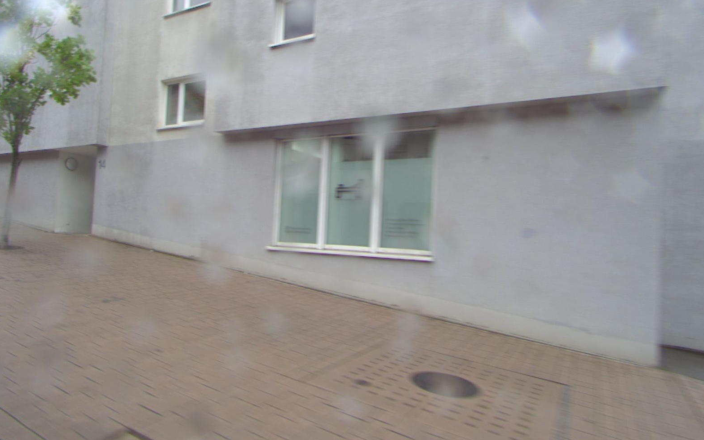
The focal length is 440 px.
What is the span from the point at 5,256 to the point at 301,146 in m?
6.40

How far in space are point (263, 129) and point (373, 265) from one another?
11.5ft

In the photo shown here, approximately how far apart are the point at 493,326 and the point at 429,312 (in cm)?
101

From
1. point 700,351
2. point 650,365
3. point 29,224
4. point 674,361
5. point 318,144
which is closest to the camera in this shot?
point 650,365

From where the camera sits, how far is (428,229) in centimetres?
761

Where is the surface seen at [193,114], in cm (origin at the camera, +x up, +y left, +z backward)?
(278, 434, -1201)

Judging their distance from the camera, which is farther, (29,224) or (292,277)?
(29,224)

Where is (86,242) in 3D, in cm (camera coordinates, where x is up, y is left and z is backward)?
(-52, 653, -1060)

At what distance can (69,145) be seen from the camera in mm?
11995

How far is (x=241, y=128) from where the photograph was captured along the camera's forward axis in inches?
357

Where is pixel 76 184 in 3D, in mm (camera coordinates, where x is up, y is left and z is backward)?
(1054, 8446, -13215)

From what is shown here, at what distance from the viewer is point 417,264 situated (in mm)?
7441

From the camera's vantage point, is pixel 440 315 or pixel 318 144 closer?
pixel 440 315

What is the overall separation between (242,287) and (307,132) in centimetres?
310

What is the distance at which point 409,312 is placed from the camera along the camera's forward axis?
7343mm

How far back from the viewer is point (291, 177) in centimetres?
900

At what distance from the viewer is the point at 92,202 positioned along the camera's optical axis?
13609mm

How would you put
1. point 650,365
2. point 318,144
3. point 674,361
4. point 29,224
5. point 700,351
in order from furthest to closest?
point 29,224
point 318,144
point 700,351
point 674,361
point 650,365

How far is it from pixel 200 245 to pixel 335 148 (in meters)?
3.82

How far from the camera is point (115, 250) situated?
32.4ft

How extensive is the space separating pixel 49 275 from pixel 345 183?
16.9 feet

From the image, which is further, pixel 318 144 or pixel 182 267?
pixel 318 144

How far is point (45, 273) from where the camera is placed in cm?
688
